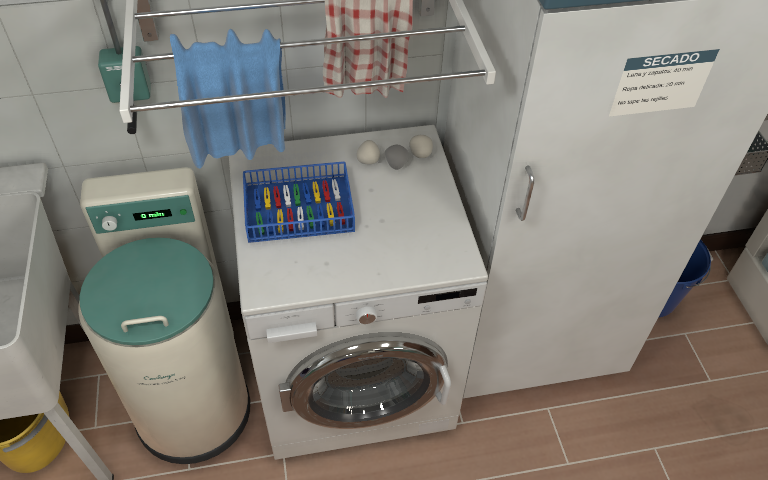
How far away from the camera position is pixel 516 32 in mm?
1499

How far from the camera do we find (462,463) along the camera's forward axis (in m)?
2.374

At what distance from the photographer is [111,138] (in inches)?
78.57

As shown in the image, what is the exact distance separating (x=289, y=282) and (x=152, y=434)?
0.811 metres

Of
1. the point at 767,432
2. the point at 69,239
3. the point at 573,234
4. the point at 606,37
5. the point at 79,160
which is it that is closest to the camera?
the point at 606,37

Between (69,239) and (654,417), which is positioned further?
(654,417)

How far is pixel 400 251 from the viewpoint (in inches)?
72.47

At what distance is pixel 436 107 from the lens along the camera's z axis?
2131mm

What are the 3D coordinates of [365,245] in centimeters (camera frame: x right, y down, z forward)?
(-4.7, 1.4, 185.1)

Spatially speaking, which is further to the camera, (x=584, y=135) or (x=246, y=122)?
(x=584, y=135)

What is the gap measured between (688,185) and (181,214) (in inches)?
52.14

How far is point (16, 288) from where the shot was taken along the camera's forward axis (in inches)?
83.17

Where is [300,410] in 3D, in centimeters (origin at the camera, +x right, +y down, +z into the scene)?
(-23.1, 47.1, 203.4)

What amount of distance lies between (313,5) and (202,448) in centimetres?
138.0

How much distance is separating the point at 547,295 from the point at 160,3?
126.6 cm

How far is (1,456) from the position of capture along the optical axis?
220.3cm

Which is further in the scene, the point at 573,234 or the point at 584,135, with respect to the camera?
the point at 573,234

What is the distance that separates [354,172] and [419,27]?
1.376 feet

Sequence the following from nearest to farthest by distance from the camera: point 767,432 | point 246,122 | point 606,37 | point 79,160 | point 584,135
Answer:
1. point 606,37
2. point 246,122
3. point 584,135
4. point 79,160
5. point 767,432

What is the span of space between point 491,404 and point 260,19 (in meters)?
1.470

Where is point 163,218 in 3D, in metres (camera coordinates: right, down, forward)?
(-0.607, -0.059, 2.027)

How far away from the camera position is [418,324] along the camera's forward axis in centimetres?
190.3

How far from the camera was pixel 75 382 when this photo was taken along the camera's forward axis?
2.535 meters
